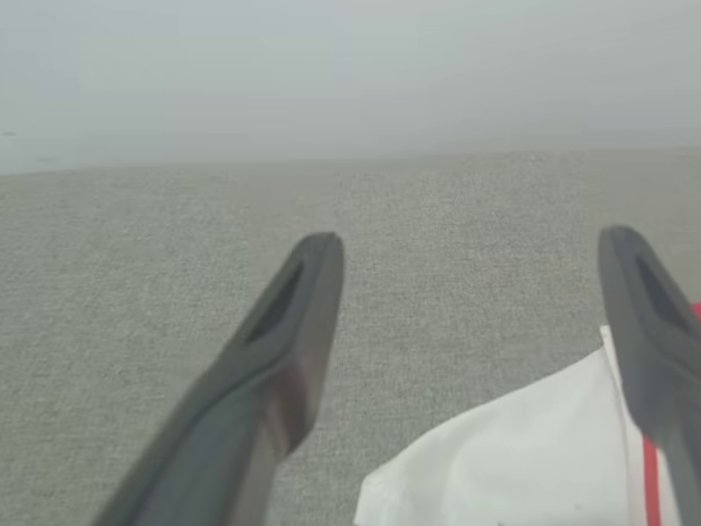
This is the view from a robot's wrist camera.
The distance from the camera to the spot at pixel 489,266 is 32 cm.
When the spot at pixel 32,395 and the spot at pixel 202,506 are compared by camera distance, the farther is the spot at pixel 32,395.
Relative to the camera, the spot at pixel 142,88 is deeper than the spot at pixel 505,477 by 40 cm.
The distance between the lens and the spot at pixel 323,192 is 40 cm.
The range from the camera to the spot at pixel 237,469 is 7 cm.
The direct distance between the spot at pixel 505,477 and the spot at pixel 323,192 works out to 23 cm.
The vector from the spot at pixel 202,506 to the spot at pixel 142,88 has a length of 59 cm.
The spot at pixel 489,266 and the spot at pixel 32,395 are 20 cm apart.
